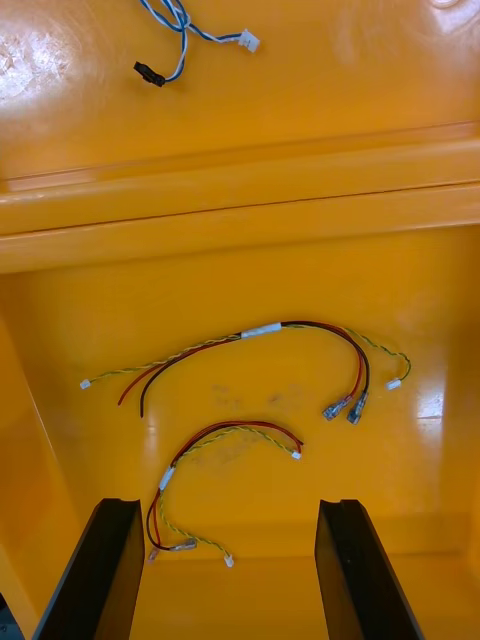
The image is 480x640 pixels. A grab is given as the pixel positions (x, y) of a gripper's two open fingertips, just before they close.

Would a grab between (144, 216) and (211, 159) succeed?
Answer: No

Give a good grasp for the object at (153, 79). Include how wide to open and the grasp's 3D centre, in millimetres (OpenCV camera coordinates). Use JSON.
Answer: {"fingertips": [[141, 106], [169, 50]], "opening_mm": 27, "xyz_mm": [-36, -112, 182]}

